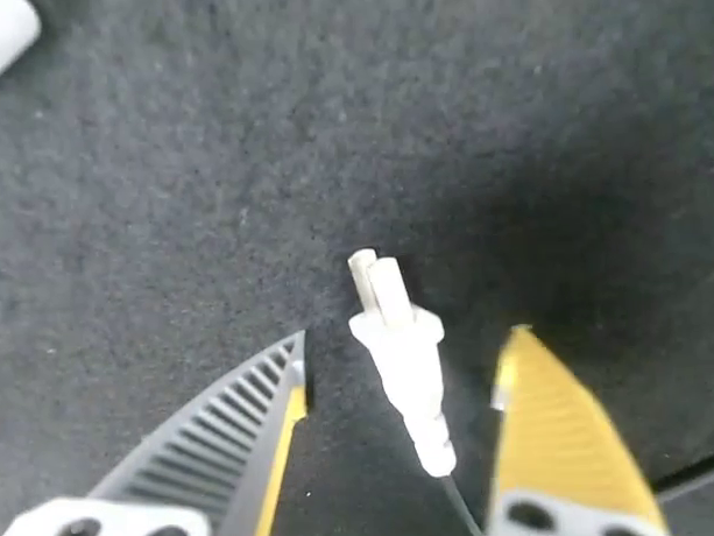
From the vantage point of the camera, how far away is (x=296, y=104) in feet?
0.333

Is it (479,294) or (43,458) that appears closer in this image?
(479,294)

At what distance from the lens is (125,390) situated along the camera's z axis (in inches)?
6.03

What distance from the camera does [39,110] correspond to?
0.106 m

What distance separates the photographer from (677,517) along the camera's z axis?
0.536 ft

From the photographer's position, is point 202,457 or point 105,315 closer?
point 202,457

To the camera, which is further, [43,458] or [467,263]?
[43,458]

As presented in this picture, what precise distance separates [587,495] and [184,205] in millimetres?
93

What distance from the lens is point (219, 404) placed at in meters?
0.099

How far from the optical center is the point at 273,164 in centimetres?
10.9

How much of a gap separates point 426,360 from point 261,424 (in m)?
0.041

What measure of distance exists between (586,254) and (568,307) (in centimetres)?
1.4

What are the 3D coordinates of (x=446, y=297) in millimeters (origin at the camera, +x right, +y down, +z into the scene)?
(21, 7, 124)

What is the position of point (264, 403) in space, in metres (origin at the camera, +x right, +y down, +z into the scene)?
(-0.018, 0.026, 0.101)

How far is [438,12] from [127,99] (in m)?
0.062

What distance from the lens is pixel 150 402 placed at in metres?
0.155

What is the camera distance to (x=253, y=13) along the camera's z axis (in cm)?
9.3
